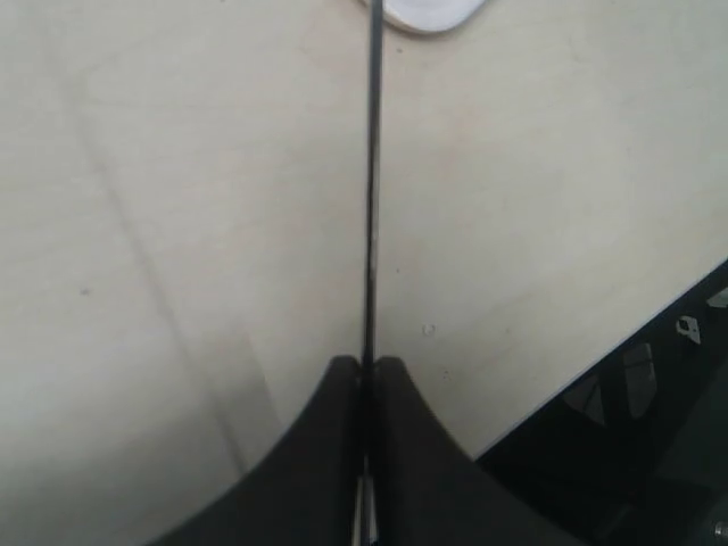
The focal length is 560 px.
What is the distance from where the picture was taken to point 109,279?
0.127 metres

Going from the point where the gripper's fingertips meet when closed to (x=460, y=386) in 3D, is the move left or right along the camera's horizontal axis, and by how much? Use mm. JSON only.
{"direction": "right", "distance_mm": 31}

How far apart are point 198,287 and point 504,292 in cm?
11.3

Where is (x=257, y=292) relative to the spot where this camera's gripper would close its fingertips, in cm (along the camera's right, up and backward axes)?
(-2.9, 2.0, -2.7)

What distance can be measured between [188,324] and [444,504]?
0.087m

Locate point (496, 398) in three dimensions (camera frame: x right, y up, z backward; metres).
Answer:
(0.047, -0.053, -0.197)

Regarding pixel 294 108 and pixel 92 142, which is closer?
pixel 92 142

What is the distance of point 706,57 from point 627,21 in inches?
3.15

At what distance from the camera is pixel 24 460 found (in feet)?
0.379

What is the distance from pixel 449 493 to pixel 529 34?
19.6 centimetres

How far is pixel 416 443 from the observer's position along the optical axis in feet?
0.271

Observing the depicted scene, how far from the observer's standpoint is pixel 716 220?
0.998 feet

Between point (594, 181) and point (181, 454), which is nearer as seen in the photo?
point (181, 454)

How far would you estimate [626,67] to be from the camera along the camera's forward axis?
0.260 m

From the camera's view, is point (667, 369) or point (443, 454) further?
point (667, 369)

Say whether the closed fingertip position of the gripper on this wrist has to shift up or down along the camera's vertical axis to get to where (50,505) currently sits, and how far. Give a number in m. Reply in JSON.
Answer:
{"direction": "down", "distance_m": 0.022}

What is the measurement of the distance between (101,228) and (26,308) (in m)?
0.022

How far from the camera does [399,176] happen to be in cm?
17.7

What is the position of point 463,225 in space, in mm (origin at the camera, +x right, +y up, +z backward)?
(35, 8, -193)

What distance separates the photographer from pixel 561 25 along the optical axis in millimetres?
232

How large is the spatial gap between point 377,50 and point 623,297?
15.7 centimetres

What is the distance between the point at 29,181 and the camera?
0.390ft

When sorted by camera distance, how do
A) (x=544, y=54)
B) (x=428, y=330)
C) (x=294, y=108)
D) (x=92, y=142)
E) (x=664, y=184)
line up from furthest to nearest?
(x=664, y=184) > (x=544, y=54) > (x=428, y=330) > (x=294, y=108) > (x=92, y=142)

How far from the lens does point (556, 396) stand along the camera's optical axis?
8.60 inches

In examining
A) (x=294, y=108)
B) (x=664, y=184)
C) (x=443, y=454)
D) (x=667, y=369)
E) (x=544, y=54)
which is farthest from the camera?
(x=667, y=369)

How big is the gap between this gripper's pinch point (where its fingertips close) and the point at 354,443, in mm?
32

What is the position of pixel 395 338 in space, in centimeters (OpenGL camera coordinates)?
(1.0, -2.8, -17.3)
